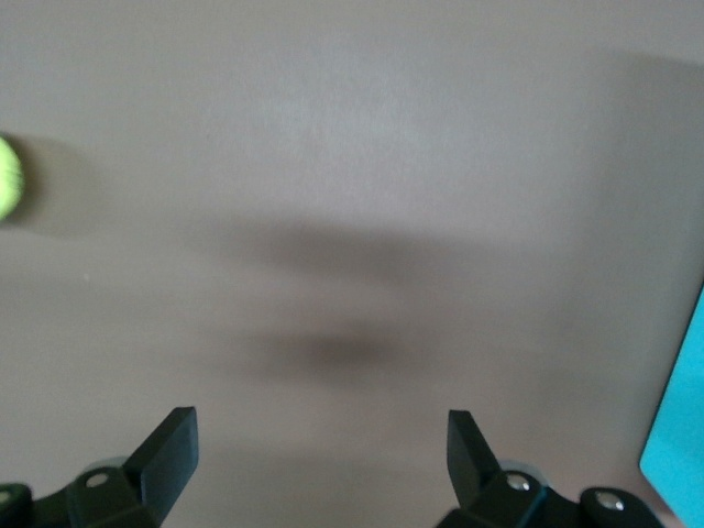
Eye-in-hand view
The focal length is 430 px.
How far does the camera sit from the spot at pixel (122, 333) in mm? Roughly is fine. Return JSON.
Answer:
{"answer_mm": 316}
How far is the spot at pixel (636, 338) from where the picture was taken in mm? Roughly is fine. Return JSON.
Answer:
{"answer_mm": 315}
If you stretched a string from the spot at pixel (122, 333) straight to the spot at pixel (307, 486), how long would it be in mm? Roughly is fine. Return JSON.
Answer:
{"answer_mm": 186}
